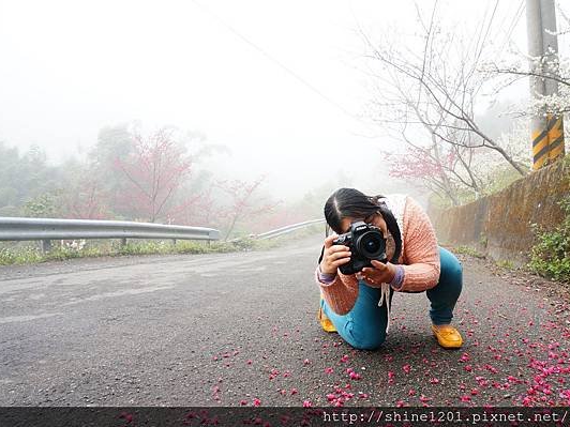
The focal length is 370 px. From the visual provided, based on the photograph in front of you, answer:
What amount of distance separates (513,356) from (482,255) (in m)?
4.85

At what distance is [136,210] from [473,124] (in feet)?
43.1

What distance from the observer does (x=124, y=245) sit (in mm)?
7247

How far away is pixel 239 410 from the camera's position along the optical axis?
4.69 ft

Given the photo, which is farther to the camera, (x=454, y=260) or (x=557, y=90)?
(x=557, y=90)

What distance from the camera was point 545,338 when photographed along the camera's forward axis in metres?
2.10

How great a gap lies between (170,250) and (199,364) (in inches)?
256

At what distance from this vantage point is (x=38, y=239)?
554 cm

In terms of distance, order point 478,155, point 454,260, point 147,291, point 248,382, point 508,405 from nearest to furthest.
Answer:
point 508,405, point 248,382, point 454,260, point 147,291, point 478,155

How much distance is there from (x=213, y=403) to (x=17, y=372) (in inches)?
39.1

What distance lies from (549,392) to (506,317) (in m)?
1.25

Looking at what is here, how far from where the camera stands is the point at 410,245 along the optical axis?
1849 millimetres

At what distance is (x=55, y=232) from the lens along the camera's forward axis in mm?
5802

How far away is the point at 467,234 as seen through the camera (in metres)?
7.81

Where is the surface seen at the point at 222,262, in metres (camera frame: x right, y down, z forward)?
(-1.08, 0.86, 6.43)

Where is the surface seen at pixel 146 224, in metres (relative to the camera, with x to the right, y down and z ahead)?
(-2.82, 0.22, 7.58)

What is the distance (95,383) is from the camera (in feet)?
5.43

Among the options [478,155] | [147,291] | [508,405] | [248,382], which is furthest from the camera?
[478,155]

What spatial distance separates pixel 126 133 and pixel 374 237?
2071cm

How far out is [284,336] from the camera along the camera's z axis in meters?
2.34

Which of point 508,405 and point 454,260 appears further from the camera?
point 454,260

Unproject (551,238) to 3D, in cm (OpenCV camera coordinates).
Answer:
(275, 25, 368)
